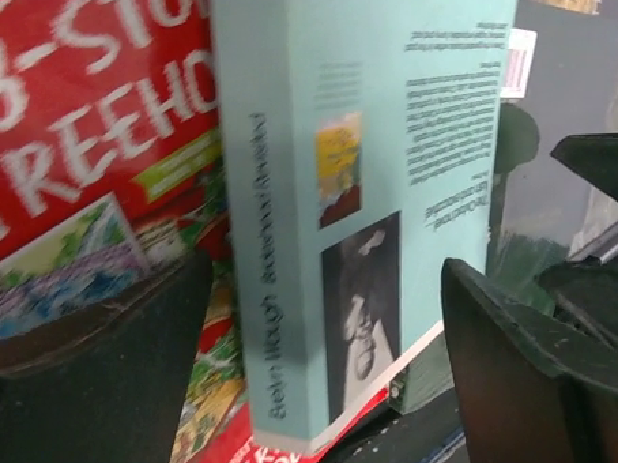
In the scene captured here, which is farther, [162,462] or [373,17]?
[373,17]

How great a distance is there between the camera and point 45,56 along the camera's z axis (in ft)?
0.361

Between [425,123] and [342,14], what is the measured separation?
5.6 cm

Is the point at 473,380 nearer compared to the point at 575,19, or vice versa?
the point at 473,380

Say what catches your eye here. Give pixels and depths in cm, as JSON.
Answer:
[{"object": "red-and-white book", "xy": [46, 105], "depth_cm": 11.3}, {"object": "teal book", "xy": [360, 78], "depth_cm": 14.4}]

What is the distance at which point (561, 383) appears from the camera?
0.221ft

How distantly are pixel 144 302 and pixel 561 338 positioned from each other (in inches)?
3.04

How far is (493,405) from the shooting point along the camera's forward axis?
9.7cm

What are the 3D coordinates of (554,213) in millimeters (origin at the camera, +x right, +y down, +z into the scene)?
(153, -11, 322)

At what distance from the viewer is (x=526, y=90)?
0.834 ft

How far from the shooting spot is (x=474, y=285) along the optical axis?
0.117m

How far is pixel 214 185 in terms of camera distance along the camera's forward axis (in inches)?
5.80

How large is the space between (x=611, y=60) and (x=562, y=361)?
29.5cm

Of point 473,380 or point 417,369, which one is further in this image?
point 417,369

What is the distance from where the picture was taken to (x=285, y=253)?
13.9 cm

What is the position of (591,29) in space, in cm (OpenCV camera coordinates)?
(15.5, -11.1, 27.7)

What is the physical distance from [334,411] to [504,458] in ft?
0.255

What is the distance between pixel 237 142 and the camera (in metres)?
0.132
